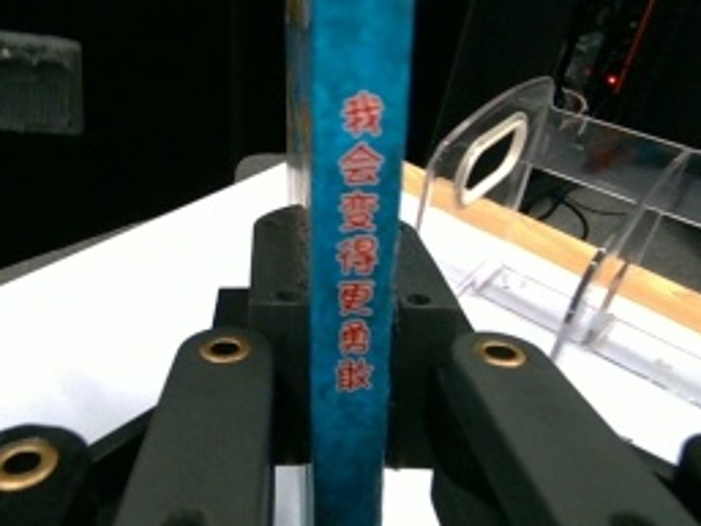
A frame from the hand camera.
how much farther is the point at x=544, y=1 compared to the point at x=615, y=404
approximately 1052 mm
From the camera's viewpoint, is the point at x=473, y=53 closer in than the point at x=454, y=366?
no
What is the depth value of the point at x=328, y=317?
approximately 68 mm
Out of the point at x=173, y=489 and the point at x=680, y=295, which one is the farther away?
the point at x=680, y=295
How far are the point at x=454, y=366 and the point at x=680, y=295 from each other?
approximately 438 mm
